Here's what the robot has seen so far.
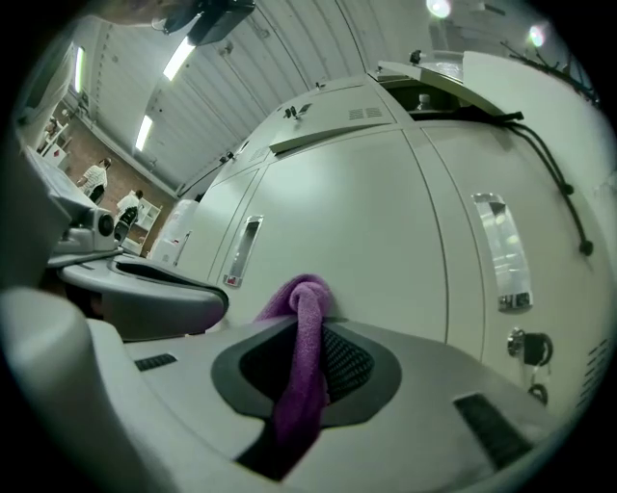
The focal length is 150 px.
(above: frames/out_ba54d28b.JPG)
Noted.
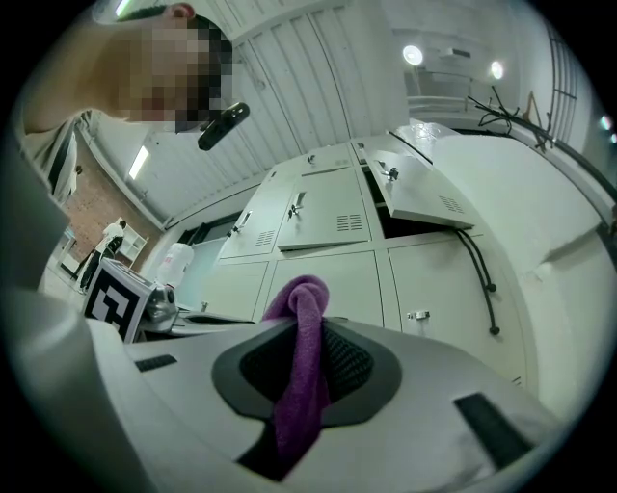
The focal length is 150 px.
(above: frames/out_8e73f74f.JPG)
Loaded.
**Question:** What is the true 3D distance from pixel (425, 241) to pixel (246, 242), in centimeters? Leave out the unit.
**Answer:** 56.4

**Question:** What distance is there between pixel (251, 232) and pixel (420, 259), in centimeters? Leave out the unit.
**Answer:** 55.9

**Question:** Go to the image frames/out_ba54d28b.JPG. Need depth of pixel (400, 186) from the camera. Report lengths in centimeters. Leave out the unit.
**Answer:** 13.2

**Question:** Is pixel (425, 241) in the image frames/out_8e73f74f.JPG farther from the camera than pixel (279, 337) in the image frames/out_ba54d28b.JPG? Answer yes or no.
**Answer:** Yes.

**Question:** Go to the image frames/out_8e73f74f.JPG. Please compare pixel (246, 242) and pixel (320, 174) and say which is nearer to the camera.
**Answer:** pixel (246, 242)

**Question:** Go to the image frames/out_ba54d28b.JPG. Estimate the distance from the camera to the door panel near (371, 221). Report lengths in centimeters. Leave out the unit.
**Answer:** 13.0

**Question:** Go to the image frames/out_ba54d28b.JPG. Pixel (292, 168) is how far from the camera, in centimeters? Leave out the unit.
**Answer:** 23.5

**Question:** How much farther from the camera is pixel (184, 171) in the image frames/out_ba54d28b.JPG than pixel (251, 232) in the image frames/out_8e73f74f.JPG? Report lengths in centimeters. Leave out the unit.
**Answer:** 209.8

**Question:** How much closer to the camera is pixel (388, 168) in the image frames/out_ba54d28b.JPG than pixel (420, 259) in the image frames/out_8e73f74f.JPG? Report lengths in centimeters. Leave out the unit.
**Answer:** 11.7

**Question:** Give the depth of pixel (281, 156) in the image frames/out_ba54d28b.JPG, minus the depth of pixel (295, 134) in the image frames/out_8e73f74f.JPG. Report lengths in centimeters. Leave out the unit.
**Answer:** -142.7

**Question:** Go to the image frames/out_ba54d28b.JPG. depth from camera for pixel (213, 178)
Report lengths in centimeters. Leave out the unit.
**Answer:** 262.8

